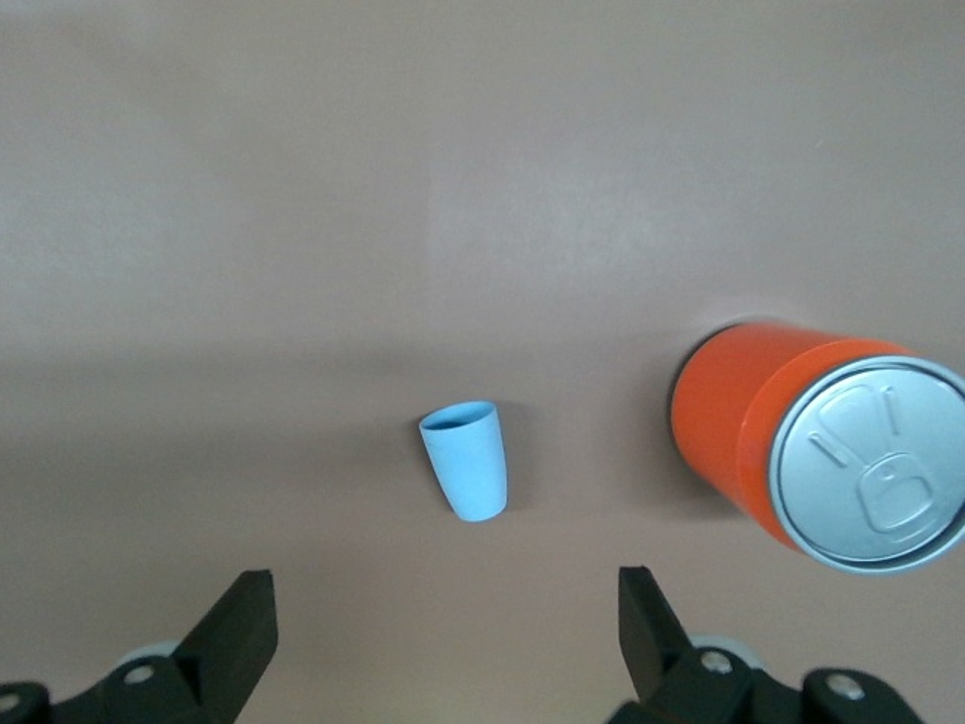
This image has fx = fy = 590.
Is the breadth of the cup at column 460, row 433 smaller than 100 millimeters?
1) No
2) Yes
2) Yes

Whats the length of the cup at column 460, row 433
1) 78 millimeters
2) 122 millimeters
2) 122 millimeters

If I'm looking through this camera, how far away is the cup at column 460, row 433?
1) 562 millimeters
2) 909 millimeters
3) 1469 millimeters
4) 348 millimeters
1) 562 millimeters

